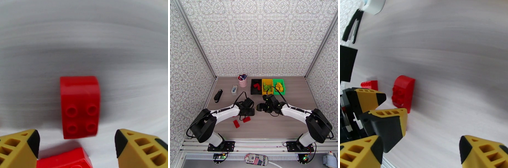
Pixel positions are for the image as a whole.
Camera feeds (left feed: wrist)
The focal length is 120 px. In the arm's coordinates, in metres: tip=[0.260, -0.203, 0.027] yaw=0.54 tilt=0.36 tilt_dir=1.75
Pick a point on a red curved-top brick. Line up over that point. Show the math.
Red curved-top brick: pixel (79, 106)
Going straight down, the gripper lands at: (75, 138)
Offset right in the image ~ 0.002 m
Offset up in the image ~ 0.030 m
Image right, in the arm's axes = (cos(yaw), sin(yaw)) = (cos(0.54), sin(0.54)) = (0.858, 0.514)
Image up, in the arm's axes = (-sin(yaw), cos(yaw)) = (-0.514, 0.858)
Move = offset right * image right + offset up * image up = 0.002 * (0.858, 0.514) + 0.030 * (-0.514, 0.858) = (-0.014, 0.027) m
Goal = tip + move = (0.260, -0.203) + (-0.014, 0.027) = (0.246, -0.176) m
Distance to move = sqrt((-0.014)**2 + 0.027**2) = 0.030 m
Already lined up (within 0.02 m)? 0.030 >= 0.02, so no
